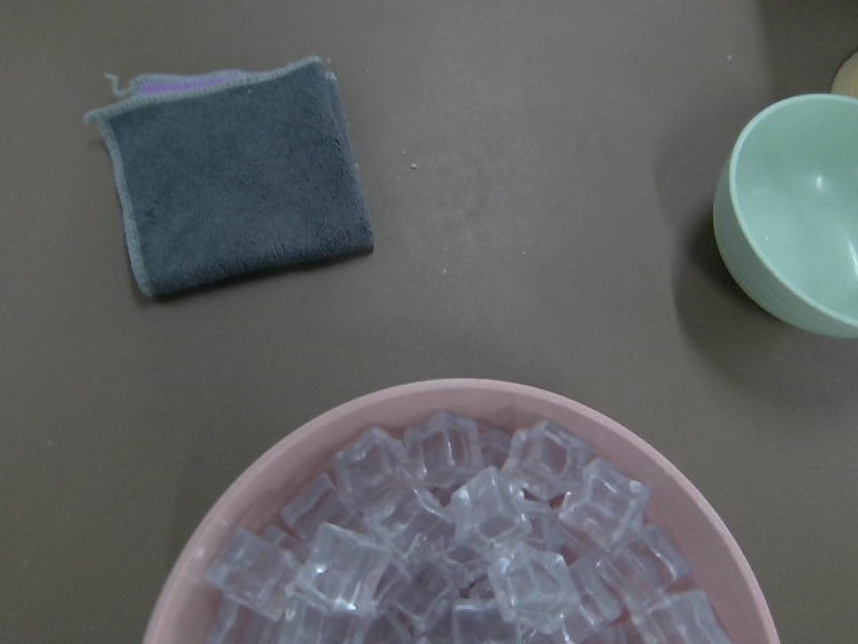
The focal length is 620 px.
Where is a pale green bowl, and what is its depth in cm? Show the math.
Position in the image: (787, 187)
Edge pixels: (785, 99), (785, 321)
Apparent span = 321 - 99 = 222 px
Real span ≈ 11.8 cm
Distance = focal length · real span / apparent span = 620 · 11.8 / 222 = 33.0 cm
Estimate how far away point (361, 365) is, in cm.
31.6
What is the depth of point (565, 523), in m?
0.231
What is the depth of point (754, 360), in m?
0.335
